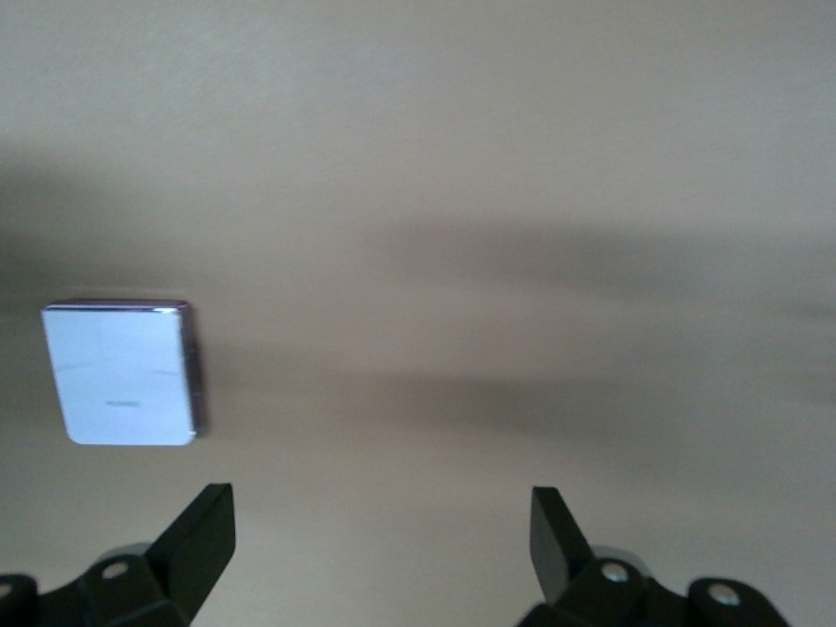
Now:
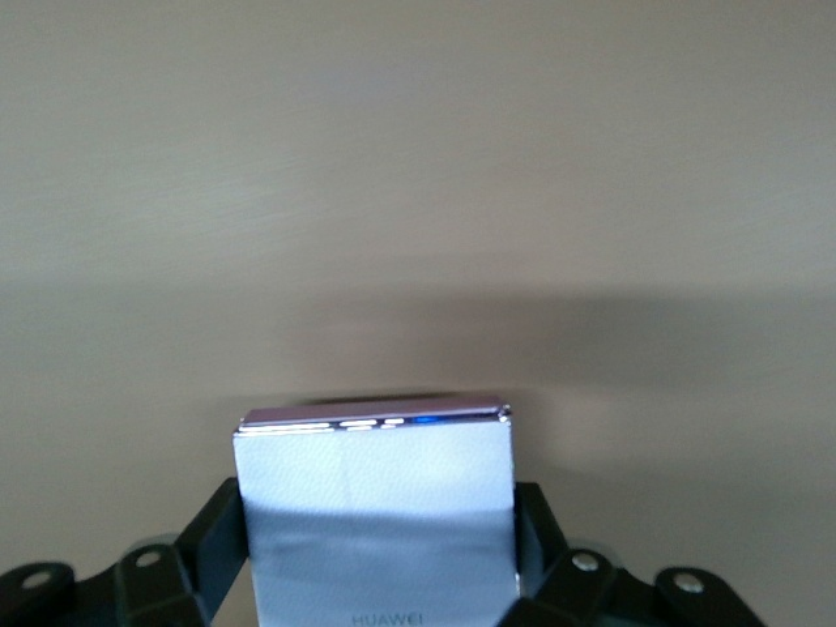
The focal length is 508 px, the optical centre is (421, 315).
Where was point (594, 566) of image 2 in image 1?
on the gripper
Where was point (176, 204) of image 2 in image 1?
[242, 29]
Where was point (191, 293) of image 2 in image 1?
[252, 93]
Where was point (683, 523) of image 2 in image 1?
[555, 259]
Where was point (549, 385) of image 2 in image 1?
[479, 167]
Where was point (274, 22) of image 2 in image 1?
out of view
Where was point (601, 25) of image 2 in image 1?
out of view
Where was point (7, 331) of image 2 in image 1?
[126, 114]
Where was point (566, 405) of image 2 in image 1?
[489, 180]
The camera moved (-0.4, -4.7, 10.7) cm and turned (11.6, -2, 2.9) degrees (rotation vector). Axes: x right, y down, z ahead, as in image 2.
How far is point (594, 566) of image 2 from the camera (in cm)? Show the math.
Same point in image 1: it moves with the camera, so can't triangulate
Depth by eye ≈ 10.5 cm
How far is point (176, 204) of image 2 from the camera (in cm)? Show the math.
Same point in image 1: (242, 29)
Lens distortion: small
Without the rotation = (242, 29) rotated by (-11.6, 2, -2.9) degrees = (265, 162)
Disparity in x = 265 - 176 = 89 px
Pixels from centre = 265 - 421 = -156 px
Depth = (focal length · move right - pixels from centre · move ahead) / disparity = (508 · (-0.4) - (-156) · 10.7) / 89 = (-203.2 - (-1669.2)) / 89 = 1466 / 89 = 16.5 cm
